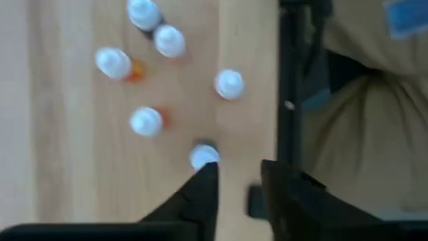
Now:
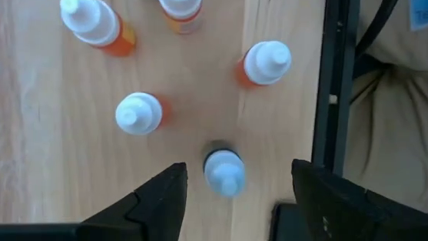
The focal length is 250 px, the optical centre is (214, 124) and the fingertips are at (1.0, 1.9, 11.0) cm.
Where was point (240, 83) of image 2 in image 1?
[216, 98]
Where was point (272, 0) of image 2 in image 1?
[238, 36]
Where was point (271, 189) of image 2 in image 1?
[246, 174]
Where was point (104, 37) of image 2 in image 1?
[122, 74]
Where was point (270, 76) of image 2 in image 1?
[233, 94]
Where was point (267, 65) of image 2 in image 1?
[229, 87]
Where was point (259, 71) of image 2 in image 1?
[225, 91]
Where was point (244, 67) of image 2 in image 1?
[215, 88]
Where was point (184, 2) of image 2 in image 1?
[173, 49]
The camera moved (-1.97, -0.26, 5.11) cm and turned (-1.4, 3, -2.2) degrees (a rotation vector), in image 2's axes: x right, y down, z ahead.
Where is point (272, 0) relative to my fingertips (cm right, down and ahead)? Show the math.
Same point in image 1: (238, 36)
Lens distortion: small
Corrected for the turn = (238, 36) rotated by (1.4, -3, 2.2) degrees = (228, 30)
Shift in x = 228 - 272 = -44 px
Pixels from centre = 228 - 214 = 14 px
Depth = (focal length × move right - pixels from centre × move ahead) / shift = (250 × (-1.97) - 14 × 5.11) / (-44) = (-492.5 - 71.54) / (-44) = -564.04 / (-44) = 12.8 cm
Right of the camera = (x - centre x) × depth / focal length = (272 - 214) × 12.8 / 250 = 3.0 cm
Down from the camera = (y - centre y) × depth / focal length = (0 - 124) × 12.8 / 250 = -6.3 cm
From the fingertips = (right, down, depth) - fingertips = (3.0, -6.3, 12.8) - (1.0, 1.9, 11.0) = (2.0, -8.2, 1.8) cm
Between the fingers? no
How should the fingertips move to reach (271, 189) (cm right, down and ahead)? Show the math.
Same point in image 1: (246, 174)
Lens distortion: small
Corrected for the turn = (246, 174) rotated by (1.4, -3, 2.2) degrees = (231, 168)
Shift in x = 231 - 271 = -40 px
Pixels from centre = 231 - 214 = 17 px
Depth = (focal length × move right - pixels from centre × move ahead) / shift = (250 × (-1.97) - 17 × 5.11) / (-40) = (-492.5 - 86.87) / (-40) = -579.37 / (-40) = 14.5 cm
Right of the camera = (x - centre x) × depth / focal length = (271 - 214) × 14.5 / 250 = 3.3 cm
Down from the camera = (y - centre y) × depth / focal length = (189 - 124) × 14.5 / 250 = 3.8 cm
From the fingertips = (right, down, depth) - fingertips = (3.3, 3.8, 14.5) - (1.0, 1.9, 11.0) = (2.3, 1.9, 3.5) cm
Between the fingers? no
